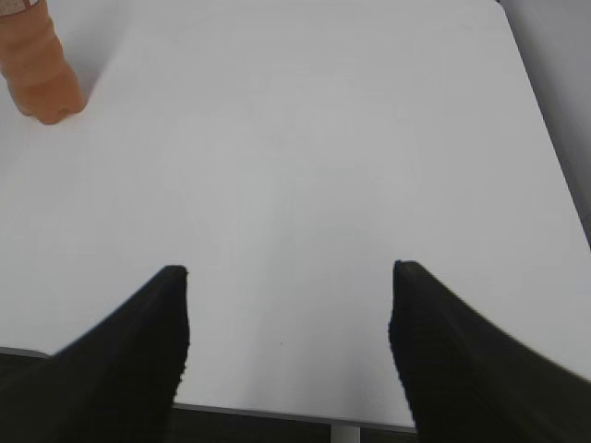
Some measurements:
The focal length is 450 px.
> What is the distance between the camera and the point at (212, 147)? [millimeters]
about 439 mm
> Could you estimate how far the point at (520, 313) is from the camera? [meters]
about 0.359 m
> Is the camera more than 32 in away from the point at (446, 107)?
no
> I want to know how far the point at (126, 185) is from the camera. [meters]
about 0.405 m
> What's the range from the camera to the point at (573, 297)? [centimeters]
about 37.1 cm
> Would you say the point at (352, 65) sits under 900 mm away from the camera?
yes
